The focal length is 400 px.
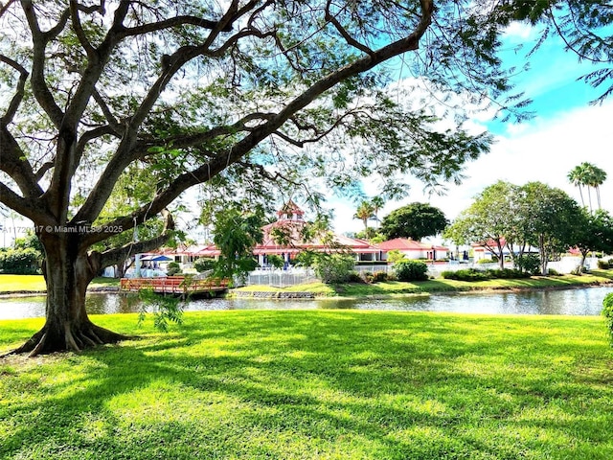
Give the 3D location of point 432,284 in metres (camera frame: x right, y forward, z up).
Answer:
(8.41, 26.69, -3.61)

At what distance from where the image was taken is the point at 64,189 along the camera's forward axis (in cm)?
592

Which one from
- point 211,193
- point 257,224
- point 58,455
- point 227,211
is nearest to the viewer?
point 58,455

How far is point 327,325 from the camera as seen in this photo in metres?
7.80

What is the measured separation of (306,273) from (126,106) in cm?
1861

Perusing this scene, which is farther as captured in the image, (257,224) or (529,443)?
(257,224)

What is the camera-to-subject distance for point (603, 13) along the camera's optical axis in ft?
13.1

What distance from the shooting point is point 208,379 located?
162 inches

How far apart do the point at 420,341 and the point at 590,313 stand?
14108mm

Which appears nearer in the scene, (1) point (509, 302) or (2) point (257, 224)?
(2) point (257, 224)

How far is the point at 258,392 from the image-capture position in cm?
372

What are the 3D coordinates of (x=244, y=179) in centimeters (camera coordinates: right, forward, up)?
(-132, 857, 108)

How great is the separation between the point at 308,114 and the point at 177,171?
14.0ft

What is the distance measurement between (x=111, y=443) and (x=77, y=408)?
90 centimetres

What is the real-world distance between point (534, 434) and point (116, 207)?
8.00m

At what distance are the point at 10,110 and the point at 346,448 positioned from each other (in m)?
7.06

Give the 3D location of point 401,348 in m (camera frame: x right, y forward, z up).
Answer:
(1.31, 5.50, -1.63)

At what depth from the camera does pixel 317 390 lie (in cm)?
375

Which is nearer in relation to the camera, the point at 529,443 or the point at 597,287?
the point at 529,443

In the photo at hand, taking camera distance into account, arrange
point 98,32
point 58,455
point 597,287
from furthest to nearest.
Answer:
point 597,287 → point 98,32 → point 58,455

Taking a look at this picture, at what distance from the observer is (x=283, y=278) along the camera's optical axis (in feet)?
84.7

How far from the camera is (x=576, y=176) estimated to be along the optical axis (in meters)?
48.5

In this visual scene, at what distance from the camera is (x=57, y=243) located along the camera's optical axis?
227 inches
